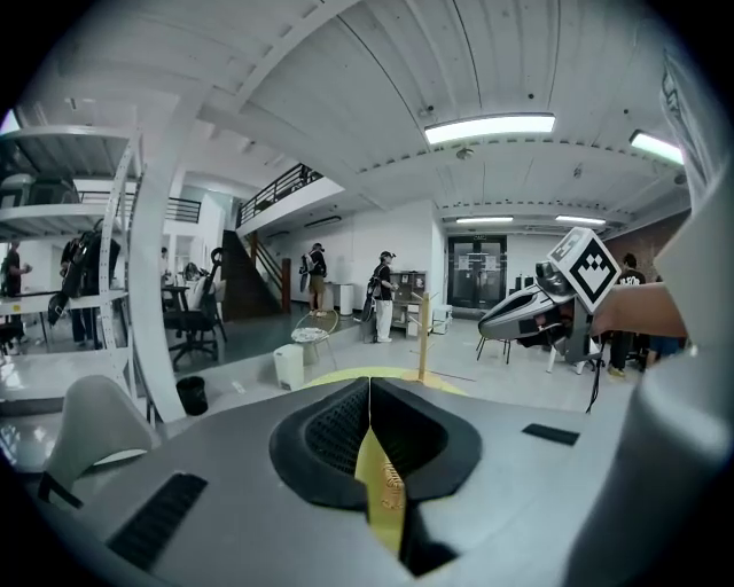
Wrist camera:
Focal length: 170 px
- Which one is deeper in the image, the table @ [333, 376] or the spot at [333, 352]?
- The spot at [333, 352]
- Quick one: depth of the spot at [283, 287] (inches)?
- 145.4 in
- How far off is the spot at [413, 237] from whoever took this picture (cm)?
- 335.9 cm
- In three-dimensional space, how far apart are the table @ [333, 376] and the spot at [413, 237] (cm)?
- 325.2 cm
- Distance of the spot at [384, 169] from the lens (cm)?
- 229.7 cm
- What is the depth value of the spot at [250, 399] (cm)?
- 128.3 cm
